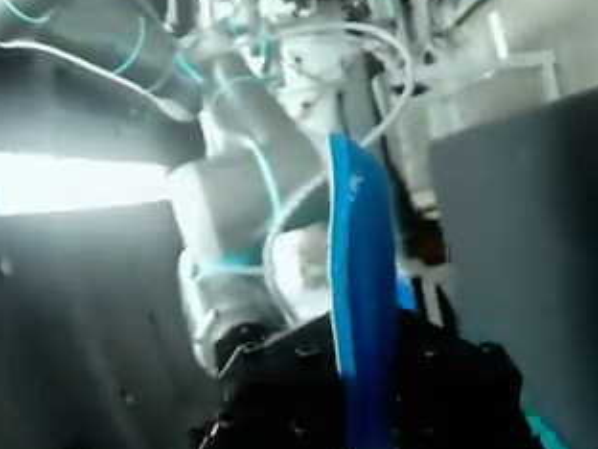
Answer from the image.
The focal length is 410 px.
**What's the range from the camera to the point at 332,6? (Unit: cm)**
345.7 cm

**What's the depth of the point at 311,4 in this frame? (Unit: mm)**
3319 mm

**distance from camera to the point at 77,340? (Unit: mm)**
2973 mm

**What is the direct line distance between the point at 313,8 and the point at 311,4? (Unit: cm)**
6.8 cm

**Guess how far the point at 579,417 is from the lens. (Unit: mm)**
298 mm

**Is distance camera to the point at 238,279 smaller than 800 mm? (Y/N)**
Y

